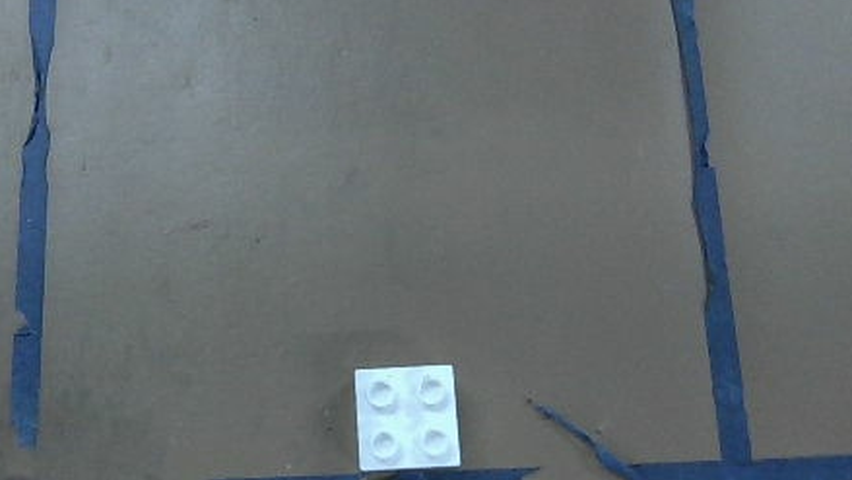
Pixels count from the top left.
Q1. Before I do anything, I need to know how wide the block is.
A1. 3.1 centimeters

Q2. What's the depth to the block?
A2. 28.2 centimeters

